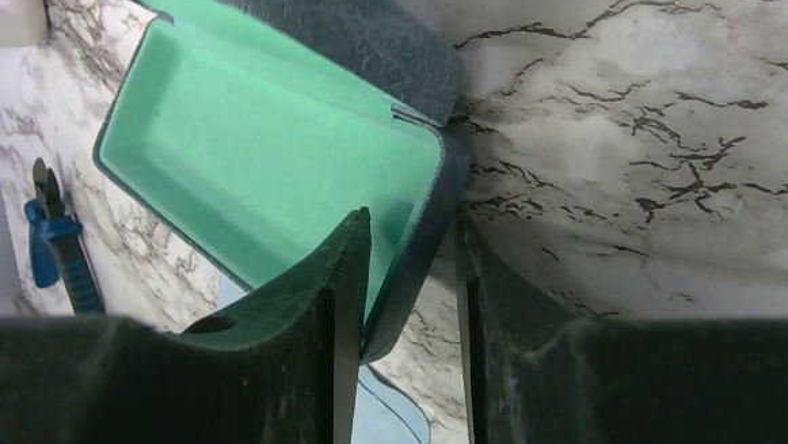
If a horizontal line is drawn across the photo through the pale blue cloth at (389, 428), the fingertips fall above it.
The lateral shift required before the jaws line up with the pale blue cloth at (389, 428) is 0.5 inches to the left.
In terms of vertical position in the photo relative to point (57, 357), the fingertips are further up.
